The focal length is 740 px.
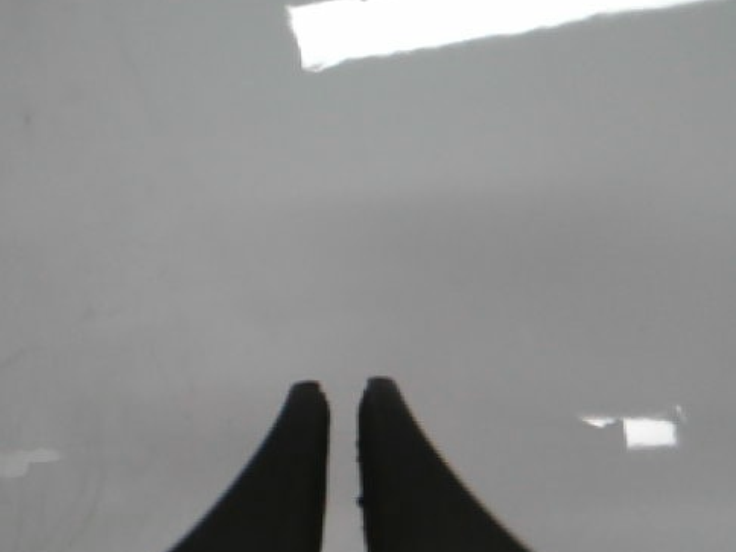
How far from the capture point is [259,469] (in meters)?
0.089

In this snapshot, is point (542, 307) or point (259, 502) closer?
point (259, 502)

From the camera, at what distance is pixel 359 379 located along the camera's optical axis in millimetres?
256

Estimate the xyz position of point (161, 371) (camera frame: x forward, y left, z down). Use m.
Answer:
(0.266, 0.073, 0.034)

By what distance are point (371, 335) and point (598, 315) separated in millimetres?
74

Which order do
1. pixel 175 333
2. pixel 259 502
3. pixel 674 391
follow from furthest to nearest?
pixel 175 333
pixel 674 391
pixel 259 502

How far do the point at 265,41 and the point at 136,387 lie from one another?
13.3 cm

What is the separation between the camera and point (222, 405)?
26.3 centimetres

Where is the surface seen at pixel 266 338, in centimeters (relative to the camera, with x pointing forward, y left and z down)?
(26.2, 3.5, 2.2)

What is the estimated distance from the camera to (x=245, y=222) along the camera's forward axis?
10.42 inches

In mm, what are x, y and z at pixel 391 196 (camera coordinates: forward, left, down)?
(257, -8, -27)

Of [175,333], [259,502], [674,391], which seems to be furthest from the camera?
[175,333]

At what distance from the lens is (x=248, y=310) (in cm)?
26.3

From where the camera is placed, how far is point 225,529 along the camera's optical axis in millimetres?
77

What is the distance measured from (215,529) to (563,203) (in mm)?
195

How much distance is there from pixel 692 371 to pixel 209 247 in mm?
166

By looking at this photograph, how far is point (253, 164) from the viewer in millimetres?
265

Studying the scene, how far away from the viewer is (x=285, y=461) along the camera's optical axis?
0.090 m

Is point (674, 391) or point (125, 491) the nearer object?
point (674, 391)

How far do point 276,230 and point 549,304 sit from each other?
3.81 inches

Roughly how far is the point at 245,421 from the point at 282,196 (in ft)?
0.262

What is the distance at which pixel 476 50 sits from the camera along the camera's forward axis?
0.255m
